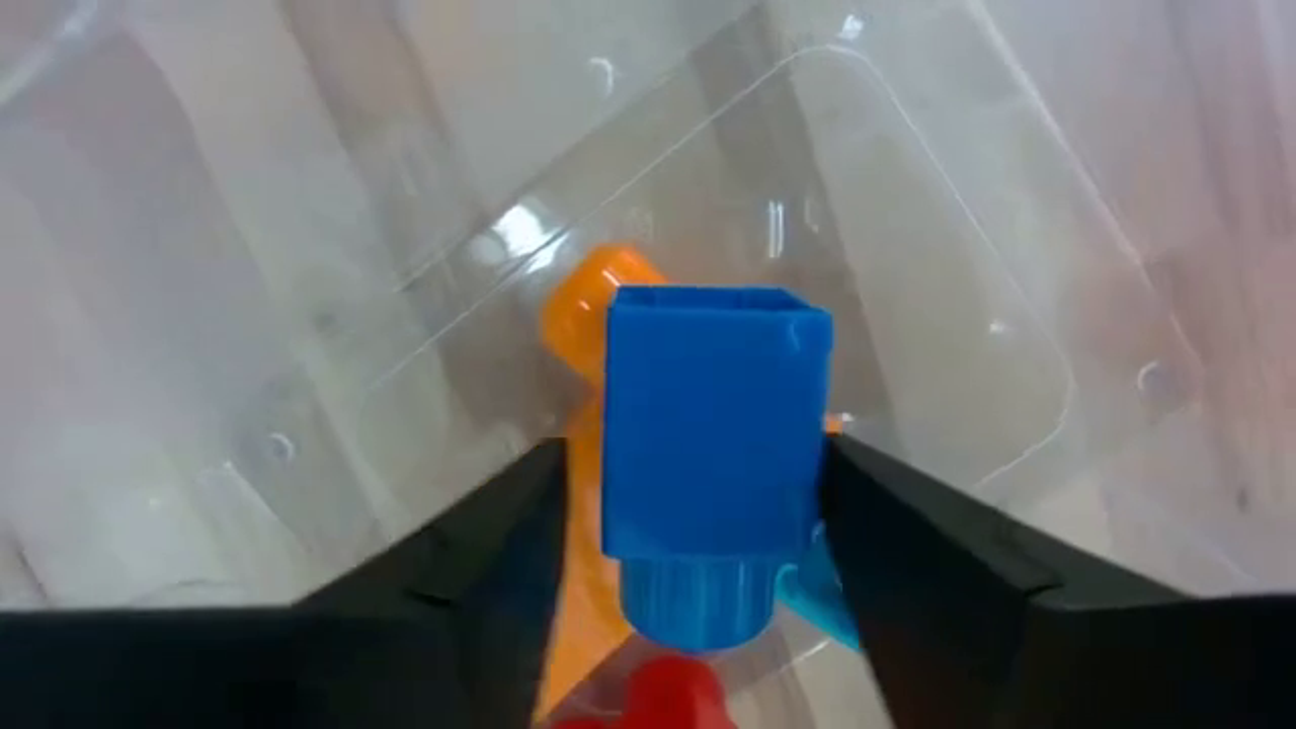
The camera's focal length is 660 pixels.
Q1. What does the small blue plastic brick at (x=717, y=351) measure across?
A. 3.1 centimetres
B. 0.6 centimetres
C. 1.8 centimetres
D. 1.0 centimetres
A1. A

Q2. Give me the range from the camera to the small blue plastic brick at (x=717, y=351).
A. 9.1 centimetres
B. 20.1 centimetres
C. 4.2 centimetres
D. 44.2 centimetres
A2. A

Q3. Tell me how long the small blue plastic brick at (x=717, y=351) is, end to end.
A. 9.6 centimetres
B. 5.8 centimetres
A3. B

